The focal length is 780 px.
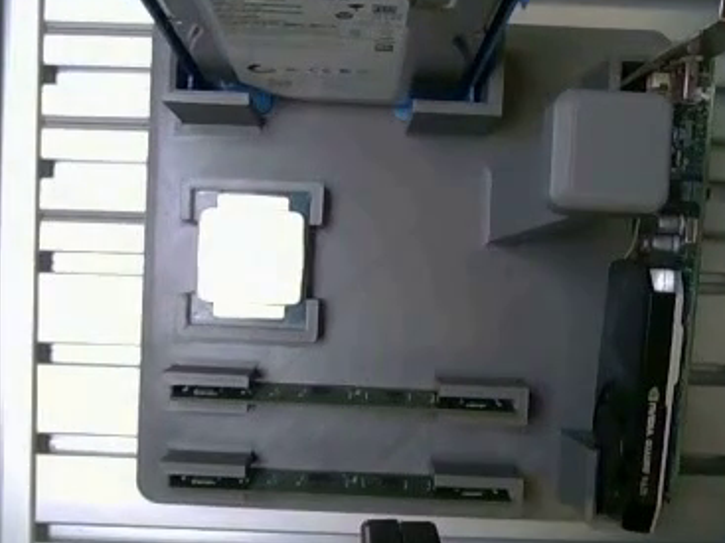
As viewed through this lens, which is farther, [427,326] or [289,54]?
[427,326]

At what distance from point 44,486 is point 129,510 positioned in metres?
0.039

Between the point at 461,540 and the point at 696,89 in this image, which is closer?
the point at 696,89

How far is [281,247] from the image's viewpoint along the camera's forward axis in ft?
1.025

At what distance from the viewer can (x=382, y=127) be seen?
0.328 m

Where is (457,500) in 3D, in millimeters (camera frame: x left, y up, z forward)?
(-39, -94, 313)

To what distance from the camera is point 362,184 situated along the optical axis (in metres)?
0.327

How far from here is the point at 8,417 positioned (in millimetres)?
331

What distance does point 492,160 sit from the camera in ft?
1.077

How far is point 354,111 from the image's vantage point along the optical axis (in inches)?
12.91

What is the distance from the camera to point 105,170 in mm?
335

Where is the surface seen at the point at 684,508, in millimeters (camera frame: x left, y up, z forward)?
(-140, -103, 335)

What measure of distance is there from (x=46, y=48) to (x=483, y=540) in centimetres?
28.4

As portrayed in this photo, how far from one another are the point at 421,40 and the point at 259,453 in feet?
0.582

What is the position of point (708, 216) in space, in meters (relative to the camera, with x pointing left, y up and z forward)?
(-0.148, 0.023, 0.338)

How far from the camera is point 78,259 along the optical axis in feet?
1.101

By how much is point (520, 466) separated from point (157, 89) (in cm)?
22.0

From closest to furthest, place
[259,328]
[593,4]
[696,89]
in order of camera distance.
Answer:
[696,89], [259,328], [593,4]

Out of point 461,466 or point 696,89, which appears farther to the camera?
point 461,466

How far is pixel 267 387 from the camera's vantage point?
1.050 ft

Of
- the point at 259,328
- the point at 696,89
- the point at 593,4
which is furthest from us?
the point at 593,4

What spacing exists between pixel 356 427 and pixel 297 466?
3.0cm

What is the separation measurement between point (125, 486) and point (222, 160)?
14.7 cm
